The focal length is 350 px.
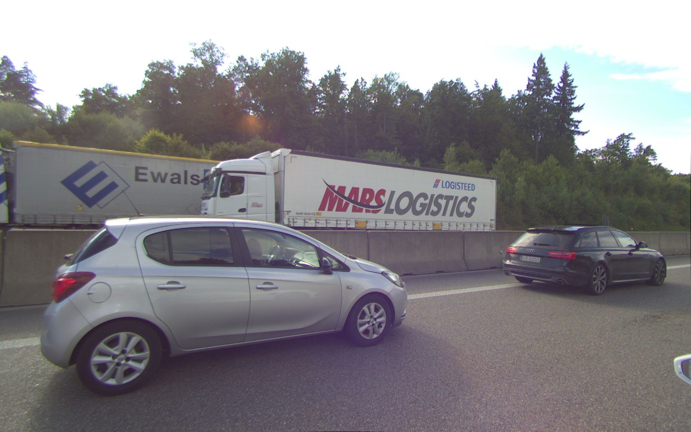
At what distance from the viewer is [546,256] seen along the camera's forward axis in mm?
7591

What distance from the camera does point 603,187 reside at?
7368 cm

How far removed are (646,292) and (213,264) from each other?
899 centimetres

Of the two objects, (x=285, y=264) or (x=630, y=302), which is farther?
(x=630, y=302)

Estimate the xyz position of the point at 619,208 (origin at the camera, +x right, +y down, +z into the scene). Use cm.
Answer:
(5049, -171, 6585)

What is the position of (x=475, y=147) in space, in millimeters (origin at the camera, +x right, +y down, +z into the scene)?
(25317, -13608, 70265)

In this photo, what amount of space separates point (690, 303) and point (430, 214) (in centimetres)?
1261

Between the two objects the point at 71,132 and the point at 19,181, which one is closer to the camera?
the point at 19,181

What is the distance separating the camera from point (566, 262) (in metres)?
7.37

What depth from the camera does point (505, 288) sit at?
7.82m

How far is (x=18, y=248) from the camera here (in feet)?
18.8

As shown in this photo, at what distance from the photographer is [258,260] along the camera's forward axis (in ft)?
12.8

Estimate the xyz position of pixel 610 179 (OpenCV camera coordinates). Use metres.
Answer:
(54.14, -7.68, 73.20)

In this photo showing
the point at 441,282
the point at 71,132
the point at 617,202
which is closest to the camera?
the point at 441,282

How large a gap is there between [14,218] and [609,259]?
66.5ft

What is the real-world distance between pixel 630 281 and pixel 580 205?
2108 inches

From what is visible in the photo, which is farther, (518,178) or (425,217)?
(518,178)

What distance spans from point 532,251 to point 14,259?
9686mm

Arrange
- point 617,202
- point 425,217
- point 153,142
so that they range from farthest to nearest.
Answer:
point 617,202 → point 153,142 → point 425,217

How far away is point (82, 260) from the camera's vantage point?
297 centimetres

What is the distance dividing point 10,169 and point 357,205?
1399 centimetres

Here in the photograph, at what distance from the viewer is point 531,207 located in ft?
155

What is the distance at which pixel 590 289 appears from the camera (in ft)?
24.3
